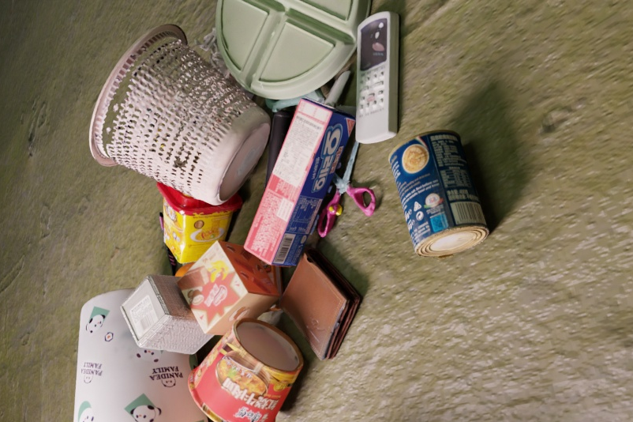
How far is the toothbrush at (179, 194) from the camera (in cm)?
127.7
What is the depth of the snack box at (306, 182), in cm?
91.4
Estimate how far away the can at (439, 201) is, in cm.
73.9
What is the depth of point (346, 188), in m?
0.902
